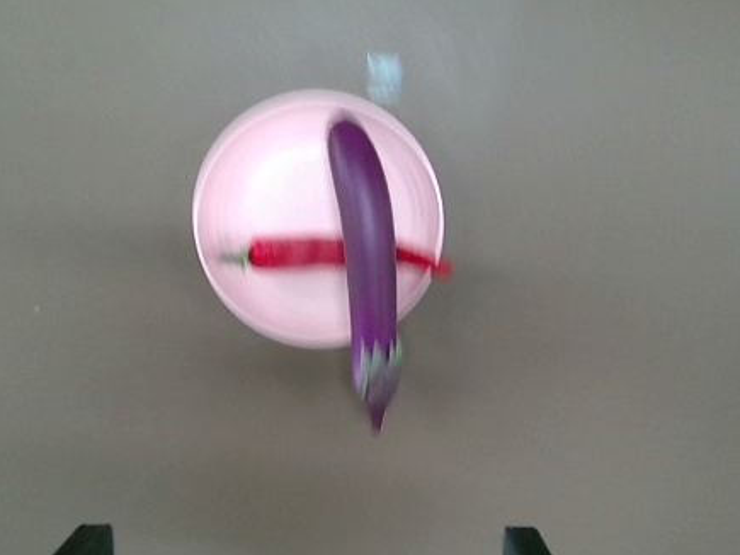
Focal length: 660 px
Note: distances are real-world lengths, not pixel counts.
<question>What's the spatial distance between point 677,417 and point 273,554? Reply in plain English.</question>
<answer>roughly 39.5cm</answer>
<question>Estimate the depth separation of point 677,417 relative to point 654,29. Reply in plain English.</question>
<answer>7.9cm, approximately.</answer>
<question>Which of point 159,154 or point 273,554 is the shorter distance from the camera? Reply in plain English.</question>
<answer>Point 159,154 is closer.</answer>
